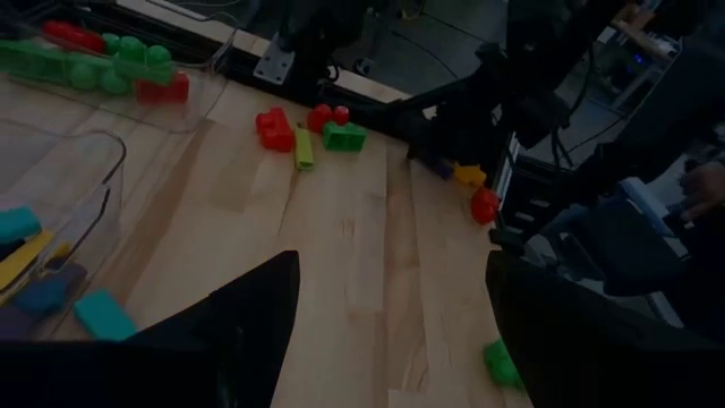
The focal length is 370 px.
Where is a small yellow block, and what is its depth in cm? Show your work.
Position in the image: (469, 175)
Opposite edges: (455, 173), (485, 177)
Apparent size = √((485 - 455)² + (177 - 173)²) = 30 px
Actual size ≈ 5.3 cm
Depth = focal length · actual size / apparent size = 370 · 5.3 / 30 = 65.4 cm
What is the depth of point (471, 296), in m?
0.477
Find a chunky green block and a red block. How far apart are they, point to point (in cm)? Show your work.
Chunky green block: pixel (343, 137), depth ≈ 56.5 cm
Red block: pixel (273, 125), depth ≈ 51.9 cm
Offset in the image plane ≈ 9.7 cm
Depth offset = 56.5 - 51.9 = 4.6 cm
Distance = √(offset in the image plane² + depth offset²) = √(9.7² + 4.6²) = 10.7 cm
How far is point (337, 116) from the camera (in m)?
0.581
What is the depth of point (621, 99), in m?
4.570
